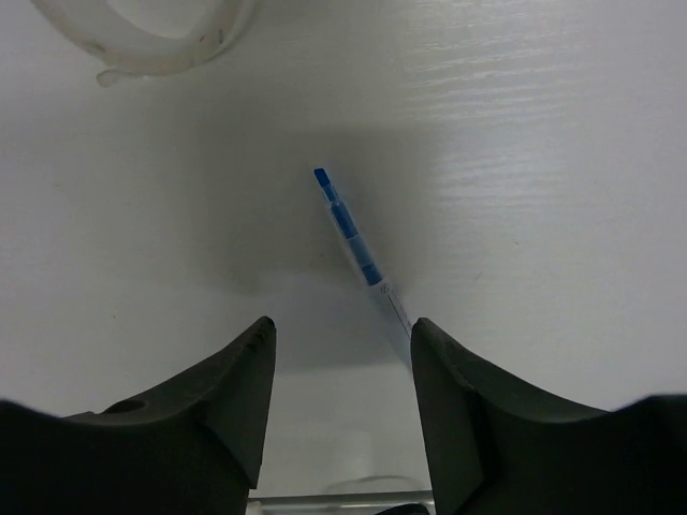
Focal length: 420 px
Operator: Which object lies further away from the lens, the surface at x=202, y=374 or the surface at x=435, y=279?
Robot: surface at x=435, y=279
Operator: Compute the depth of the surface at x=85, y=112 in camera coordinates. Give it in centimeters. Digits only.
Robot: 12.1
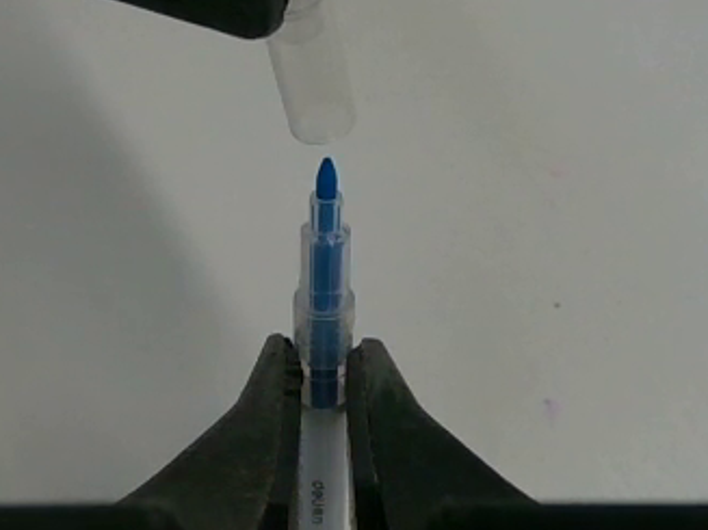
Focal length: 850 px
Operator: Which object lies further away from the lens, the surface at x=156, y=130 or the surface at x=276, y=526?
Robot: surface at x=156, y=130
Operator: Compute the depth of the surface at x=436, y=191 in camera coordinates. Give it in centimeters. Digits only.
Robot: 39.5
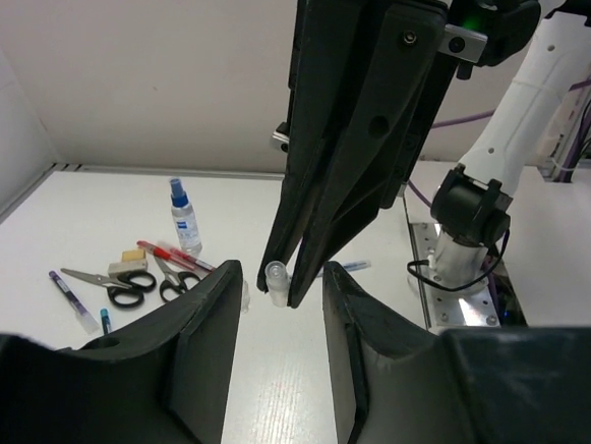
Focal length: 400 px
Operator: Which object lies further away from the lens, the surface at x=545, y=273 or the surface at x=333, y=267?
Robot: surface at x=545, y=273
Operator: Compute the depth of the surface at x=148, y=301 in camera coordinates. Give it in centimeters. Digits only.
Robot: 54.4
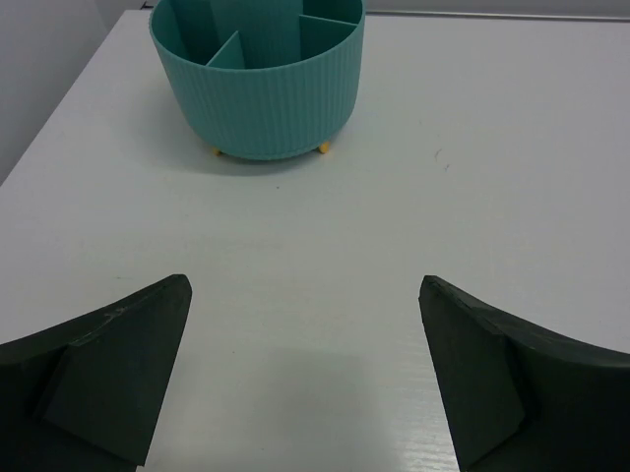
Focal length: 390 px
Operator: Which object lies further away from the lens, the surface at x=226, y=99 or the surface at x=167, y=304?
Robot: surface at x=226, y=99
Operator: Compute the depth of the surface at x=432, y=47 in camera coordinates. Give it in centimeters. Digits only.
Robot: 40.2
